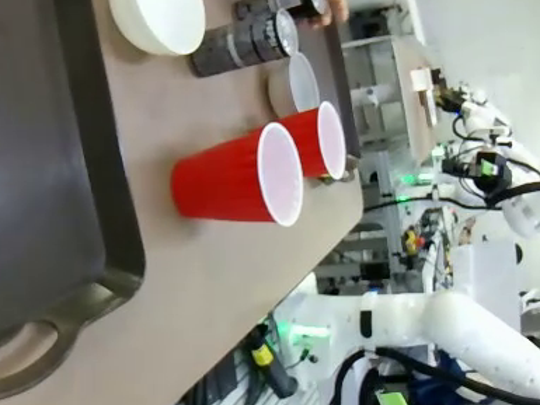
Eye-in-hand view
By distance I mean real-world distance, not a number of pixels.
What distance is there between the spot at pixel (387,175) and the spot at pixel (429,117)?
The distance separating the spot at pixel (387,175) and the spot at pixel (429,117) is roughly 0.38 m.

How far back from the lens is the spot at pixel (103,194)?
Looking through the camera, the spot at pixel (103,194) is about 0.38 m away.

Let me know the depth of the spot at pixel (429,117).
The distance between the camera and the spot at pixel (429,117) comes out to 2.51 m.

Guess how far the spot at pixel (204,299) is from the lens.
In camera coordinates, the spot at pixel (204,299) has a depth of 0.50 m.

